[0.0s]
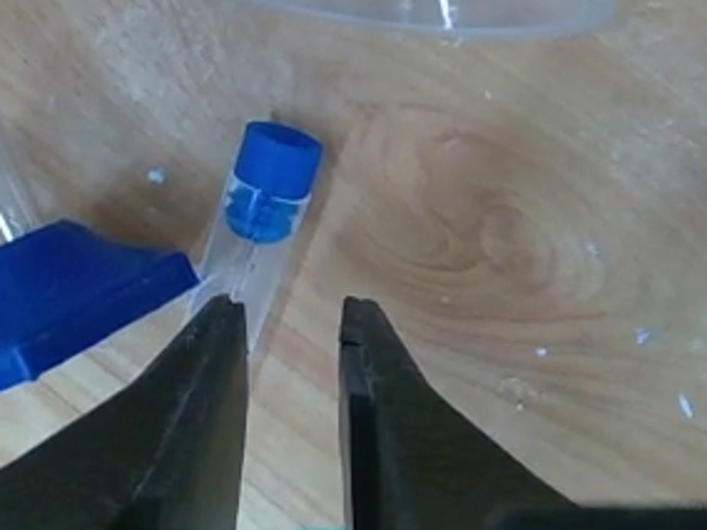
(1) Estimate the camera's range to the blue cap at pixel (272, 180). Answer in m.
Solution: 0.166 meters
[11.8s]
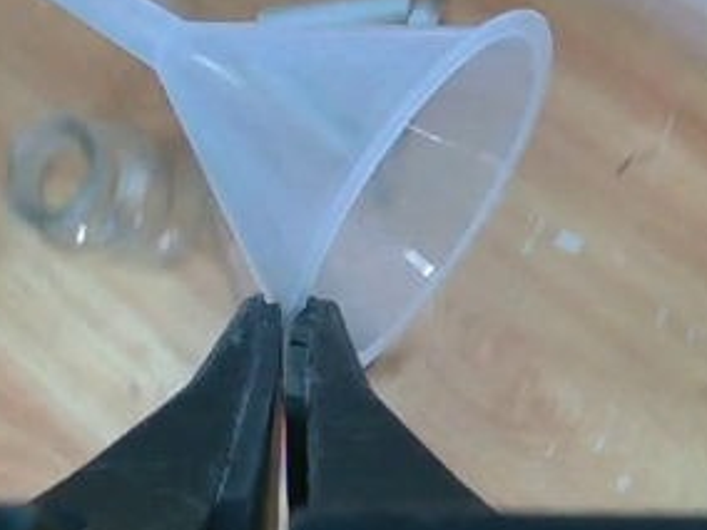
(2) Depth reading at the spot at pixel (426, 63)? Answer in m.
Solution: 0.184 meters
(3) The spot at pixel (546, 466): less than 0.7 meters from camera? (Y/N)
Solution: Y
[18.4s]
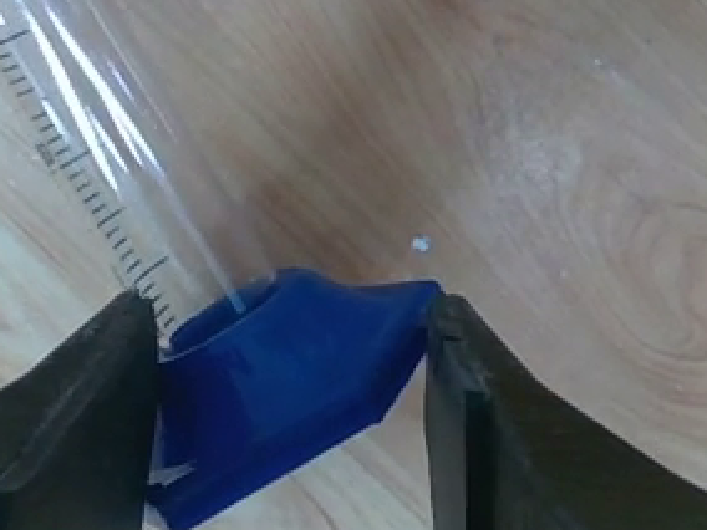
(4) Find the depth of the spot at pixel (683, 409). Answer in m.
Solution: 0.192 meters
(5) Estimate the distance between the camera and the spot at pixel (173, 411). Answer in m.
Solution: 0.143 meters
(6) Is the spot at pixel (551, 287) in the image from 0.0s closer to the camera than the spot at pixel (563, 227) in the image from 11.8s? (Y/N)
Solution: Y
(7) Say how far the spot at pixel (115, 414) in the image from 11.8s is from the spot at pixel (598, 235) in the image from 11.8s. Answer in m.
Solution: 0.182 meters
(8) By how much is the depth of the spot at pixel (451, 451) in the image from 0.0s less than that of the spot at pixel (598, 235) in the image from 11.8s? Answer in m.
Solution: 0.269 meters
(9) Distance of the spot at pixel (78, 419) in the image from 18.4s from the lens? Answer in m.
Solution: 0.099 meters
